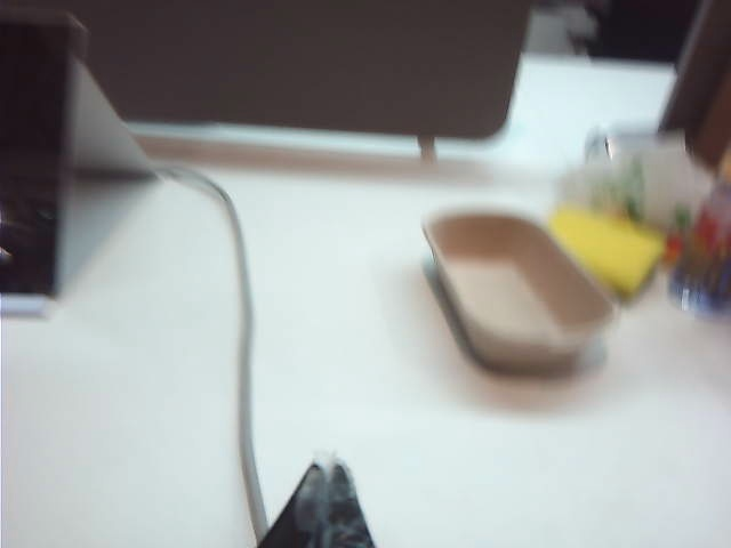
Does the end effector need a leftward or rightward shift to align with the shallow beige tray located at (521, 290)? right
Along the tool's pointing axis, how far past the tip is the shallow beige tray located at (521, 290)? 32.5 centimetres
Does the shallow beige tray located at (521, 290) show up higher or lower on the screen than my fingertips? higher
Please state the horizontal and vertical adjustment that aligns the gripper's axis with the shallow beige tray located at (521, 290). right: 13.5 centimetres, down: 17.3 centimetres
